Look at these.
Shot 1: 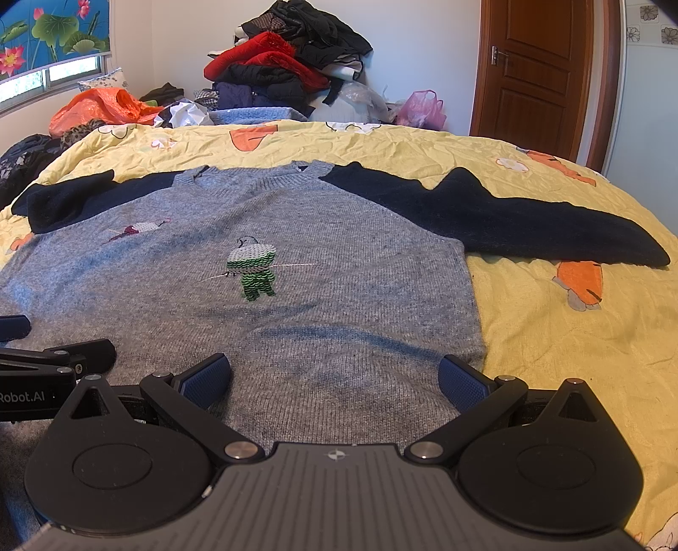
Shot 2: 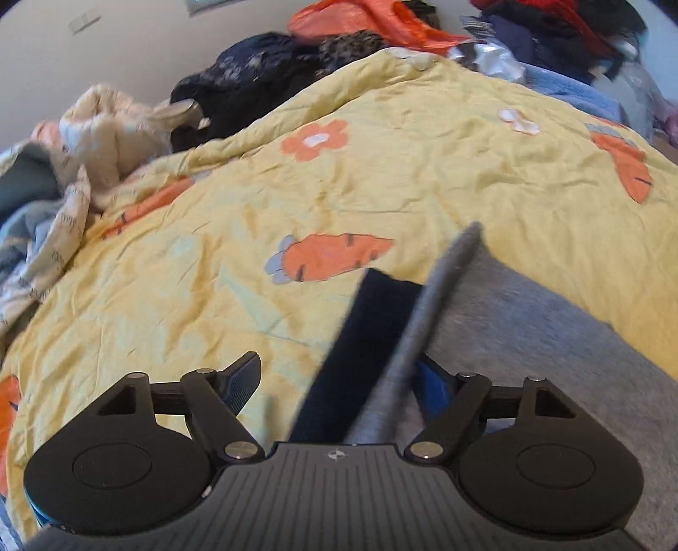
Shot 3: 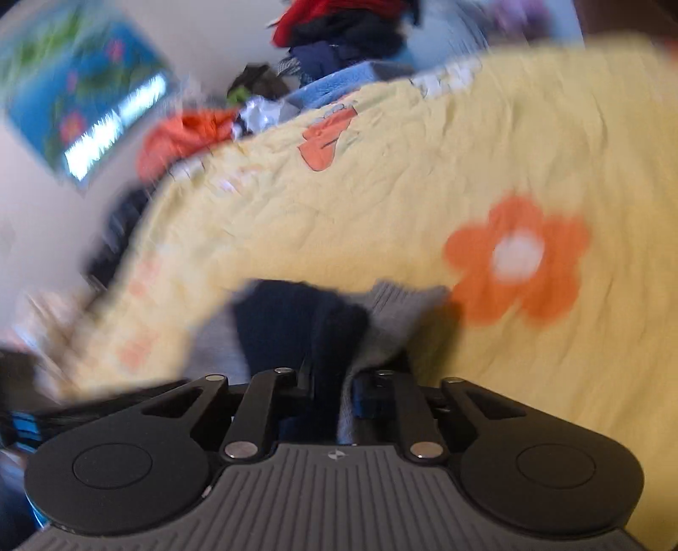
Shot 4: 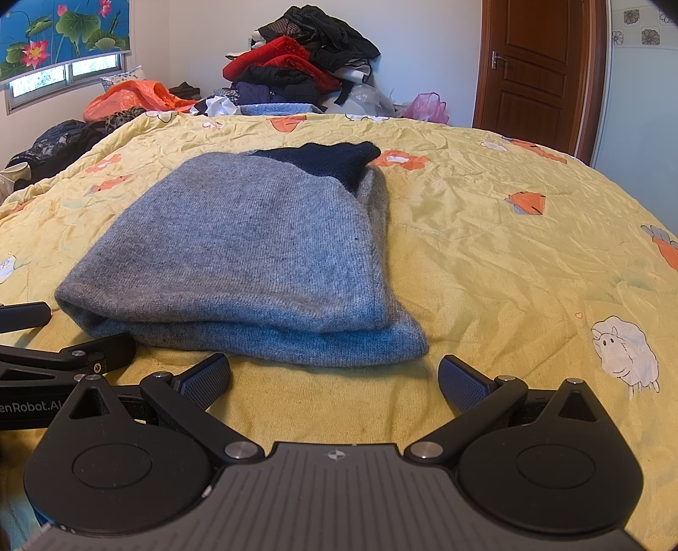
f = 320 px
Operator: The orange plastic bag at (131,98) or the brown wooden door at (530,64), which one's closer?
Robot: the orange plastic bag
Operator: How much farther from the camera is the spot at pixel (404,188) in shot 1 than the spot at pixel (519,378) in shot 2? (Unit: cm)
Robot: 14.6 centimetres
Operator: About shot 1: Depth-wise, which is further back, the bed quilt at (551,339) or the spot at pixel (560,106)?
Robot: the spot at pixel (560,106)
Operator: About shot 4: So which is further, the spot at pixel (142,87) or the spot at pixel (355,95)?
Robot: the spot at pixel (355,95)
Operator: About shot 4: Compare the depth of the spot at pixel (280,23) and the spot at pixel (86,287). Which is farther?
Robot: the spot at pixel (280,23)
